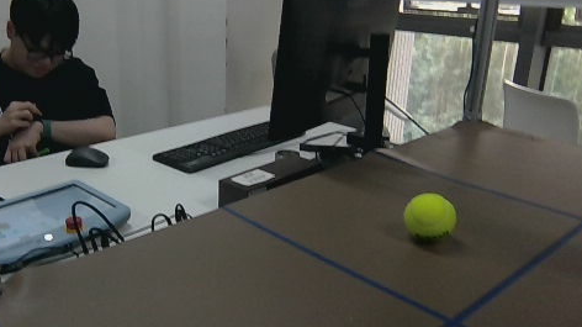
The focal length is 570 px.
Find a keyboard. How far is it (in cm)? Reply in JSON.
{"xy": [190, 158], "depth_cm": 140.6}
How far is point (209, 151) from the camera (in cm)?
145.4
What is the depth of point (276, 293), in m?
0.693
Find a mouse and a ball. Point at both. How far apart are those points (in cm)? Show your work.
Mouse: pixel (84, 156), depth ~ 139.5 cm
Ball: pixel (429, 214), depth ~ 79.2 cm
Difference across the image ~ 61.1 cm
Depth difference = 139.5 - 79.2 = 60.3 cm
Distance = sqrt(difference across the image**2 + depth difference**2) = sqrt(61.1**2 + 60.3**2) = 85.8 cm
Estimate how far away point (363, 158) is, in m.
1.138
